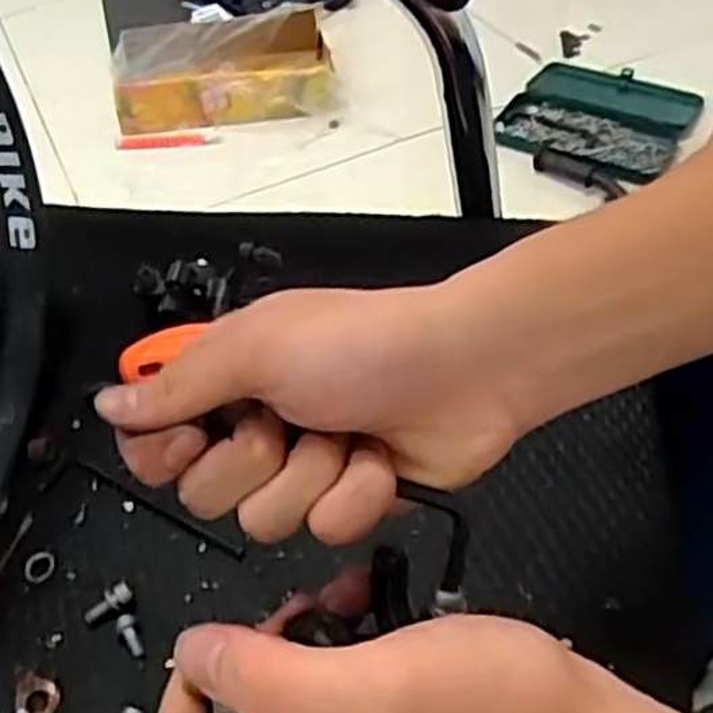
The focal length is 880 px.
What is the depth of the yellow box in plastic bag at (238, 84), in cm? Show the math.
Opposite edges: (112, 91), (331, 54)
Physical size ~ 37.2 cm
Apparent size = sqrt((331 - 112)**2 + (91 - 54)**2) = 222 px
Distance from the camera = focal length * physical size / apparent size = 880 * 37.2 / 222 = 147.5 cm
